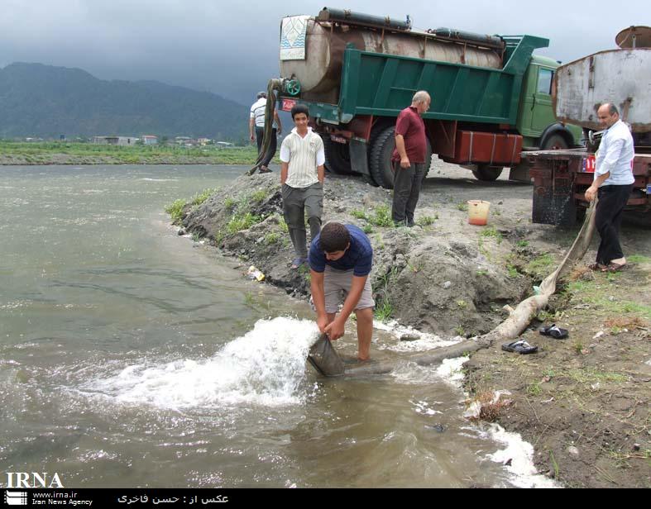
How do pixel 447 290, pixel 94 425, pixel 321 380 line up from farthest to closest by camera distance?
pixel 447 290 > pixel 321 380 > pixel 94 425

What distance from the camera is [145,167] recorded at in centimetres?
3152

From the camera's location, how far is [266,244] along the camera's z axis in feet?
28.8

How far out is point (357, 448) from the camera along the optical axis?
3.81 m

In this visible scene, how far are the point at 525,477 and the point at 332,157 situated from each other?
31.8ft

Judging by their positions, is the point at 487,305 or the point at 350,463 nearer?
the point at 350,463

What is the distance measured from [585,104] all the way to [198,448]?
751 centimetres

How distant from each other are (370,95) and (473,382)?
7349 millimetres

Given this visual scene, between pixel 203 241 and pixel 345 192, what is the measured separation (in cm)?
265

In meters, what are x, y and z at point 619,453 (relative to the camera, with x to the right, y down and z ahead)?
(1.78, 1.20, 3.55)

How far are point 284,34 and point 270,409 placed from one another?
8747 mm

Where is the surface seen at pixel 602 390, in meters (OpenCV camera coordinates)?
(1.96, 0.96, 4.15)

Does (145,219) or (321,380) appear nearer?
(321,380)

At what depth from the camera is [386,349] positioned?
563 cm

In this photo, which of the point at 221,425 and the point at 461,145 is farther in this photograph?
the point at 461,145

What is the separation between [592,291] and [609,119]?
6.19ft

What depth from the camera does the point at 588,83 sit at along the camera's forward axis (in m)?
8.42

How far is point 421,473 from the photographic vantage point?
11.5 feet

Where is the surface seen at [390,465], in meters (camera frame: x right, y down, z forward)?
(0.39, 1.29, 3.60)

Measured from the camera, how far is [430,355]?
17.0 ft

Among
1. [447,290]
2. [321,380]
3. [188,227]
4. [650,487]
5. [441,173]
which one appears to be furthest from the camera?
[441,173]

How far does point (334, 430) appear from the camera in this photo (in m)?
4.05

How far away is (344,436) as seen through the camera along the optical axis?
396 centimetres
